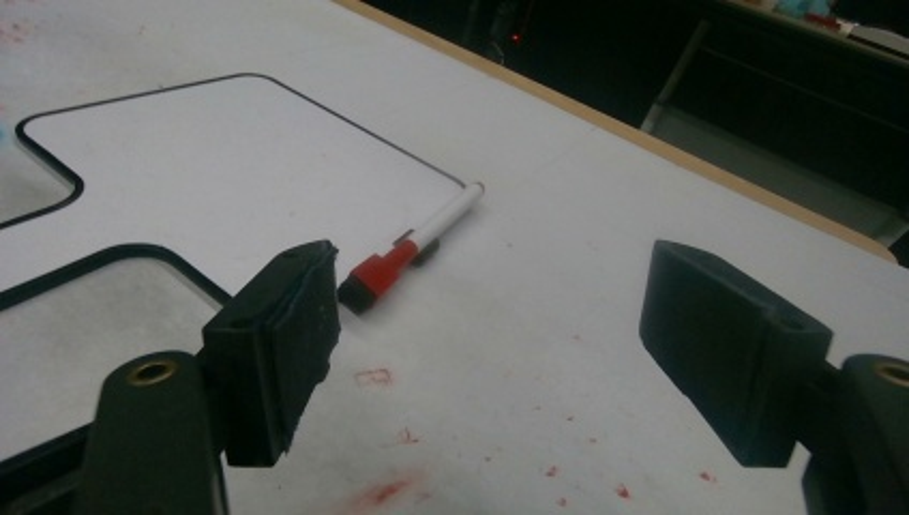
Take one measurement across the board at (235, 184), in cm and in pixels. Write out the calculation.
Actual size ≈ 19.8 cm
Edges: (82, 184), (459, 184)
Apparent size = 459 − 82 = 377 px
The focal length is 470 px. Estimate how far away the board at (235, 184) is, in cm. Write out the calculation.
Distance from the camera = focal length × actual size ÷ apparent size = 470 × 19.8 ÷ 377 = 24.7 cm
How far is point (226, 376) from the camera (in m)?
0.067
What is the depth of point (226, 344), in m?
0.066
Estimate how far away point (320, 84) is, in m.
0.368
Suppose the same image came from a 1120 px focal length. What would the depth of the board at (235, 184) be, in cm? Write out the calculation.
Distance from the camera = focal length × actual size ÷ apparent size = 1120 × 19.8 ÷ 377 = 58.8 cm
